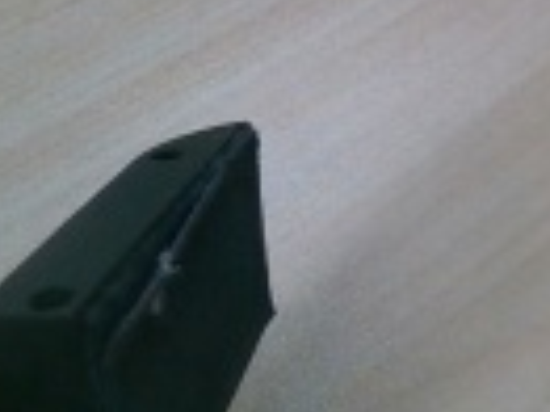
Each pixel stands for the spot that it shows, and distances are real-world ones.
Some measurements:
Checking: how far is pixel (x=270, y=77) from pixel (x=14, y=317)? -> roughly 0.093 meters
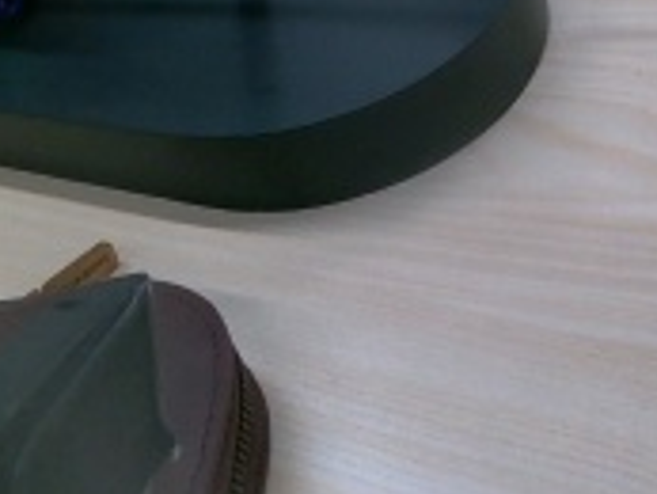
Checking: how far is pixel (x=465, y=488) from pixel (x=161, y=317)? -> roughly 0.077 meters
